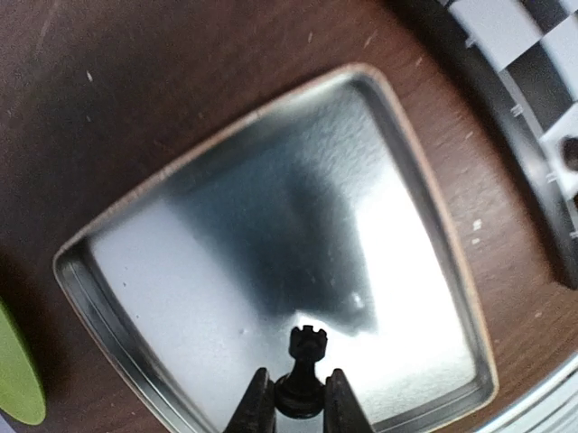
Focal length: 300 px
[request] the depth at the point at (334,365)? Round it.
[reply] Maybe 0.13 meters.
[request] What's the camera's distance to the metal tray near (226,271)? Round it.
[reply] Roughly 0.13 meters.
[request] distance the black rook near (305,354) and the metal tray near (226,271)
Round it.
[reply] Somewhere around 0.06 meters.
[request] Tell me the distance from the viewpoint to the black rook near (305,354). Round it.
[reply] Maybe 0.08 meters.
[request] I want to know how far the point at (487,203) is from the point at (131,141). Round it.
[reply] Close to 0.16 meters.
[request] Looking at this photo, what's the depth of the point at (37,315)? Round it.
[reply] About 0.14 meters from the camera.
